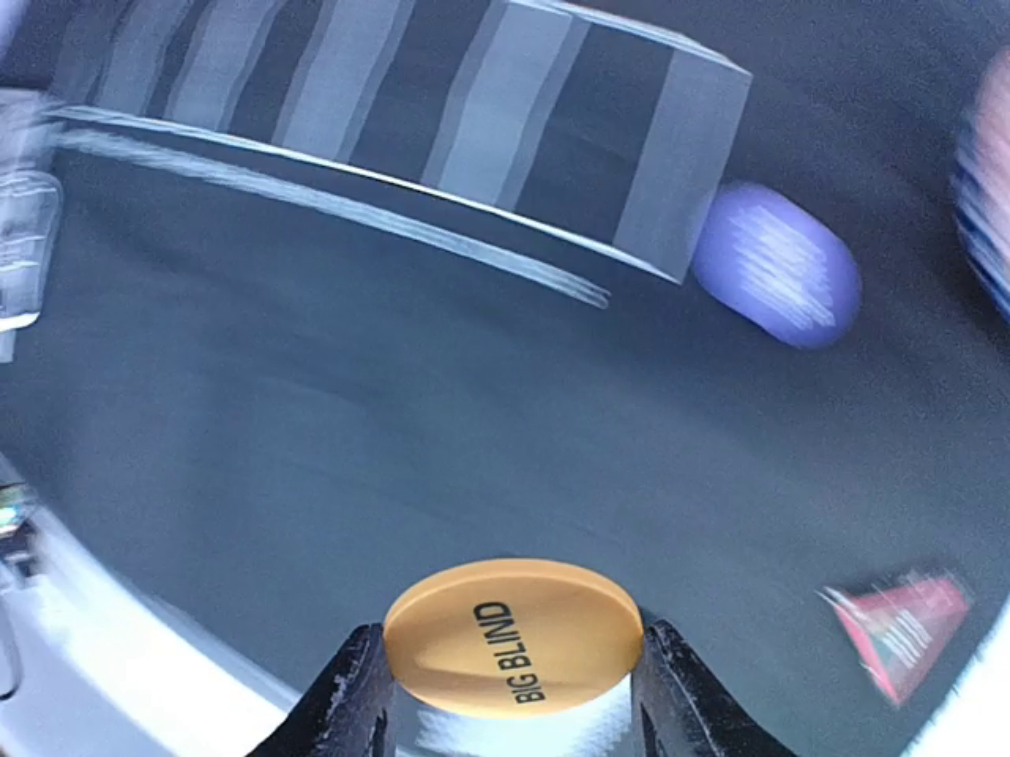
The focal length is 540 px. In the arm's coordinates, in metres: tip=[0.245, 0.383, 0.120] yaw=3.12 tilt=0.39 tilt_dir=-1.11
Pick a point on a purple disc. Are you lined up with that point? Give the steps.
Purple disc: pixel (769, 261)
Spot straight below the gripper: (515, 650)
Offset right in the image ≈ 0.076 m
Offset up in the image ≈ 0.084 m
Image right, in the arm's axes = (cos(yaw), sin(yaw)) = (cos(3.12), sin(3.12)) = (-1.000, 0.022)
Image up, in the arm's axes = (-sin(yaw), cos(yaw)) = (-0.022, -1.000)
Move = offset right * image right + offset up * image up = 0.076 * (-1.000, 0.022) + 0.084 * (-0.022, -1.000) = (-0.078, -0.082) m
Goal = tip + move = (0.245, 0.383) + (-0.078, -0.082) = (0.167, 0.301) m
Length of the move = sqrt((-0.078)^2 + (-0.082)^2) = 0.113 m
Lined up (within 0.02 m)? 0.113 >= 0.02, so no
